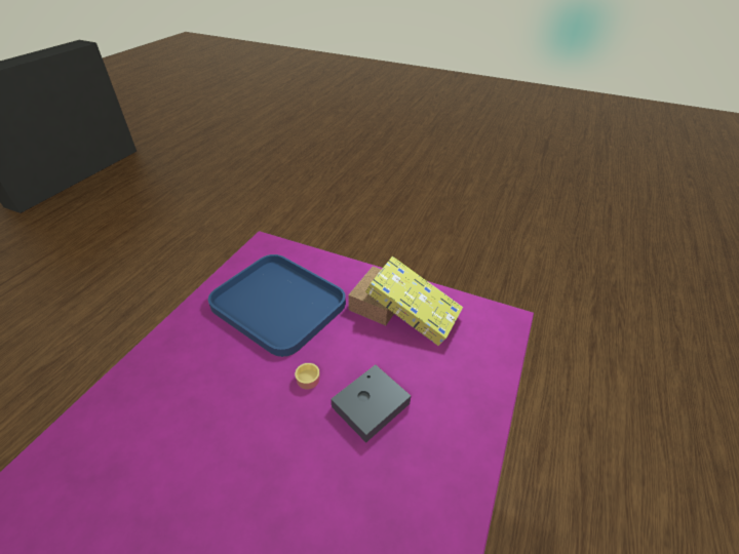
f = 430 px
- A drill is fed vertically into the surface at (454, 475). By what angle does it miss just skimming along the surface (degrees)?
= 90
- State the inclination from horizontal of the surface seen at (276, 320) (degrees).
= 0
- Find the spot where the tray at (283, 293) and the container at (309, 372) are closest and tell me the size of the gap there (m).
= 0.05
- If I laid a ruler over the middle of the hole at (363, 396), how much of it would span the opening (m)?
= 0.02
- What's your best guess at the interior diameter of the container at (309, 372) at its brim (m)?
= 0.04
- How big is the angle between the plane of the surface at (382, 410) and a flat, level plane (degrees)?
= 1
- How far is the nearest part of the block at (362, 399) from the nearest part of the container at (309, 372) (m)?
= 0.05
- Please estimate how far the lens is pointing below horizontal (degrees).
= 42
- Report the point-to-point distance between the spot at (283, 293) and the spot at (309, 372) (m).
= 0.24
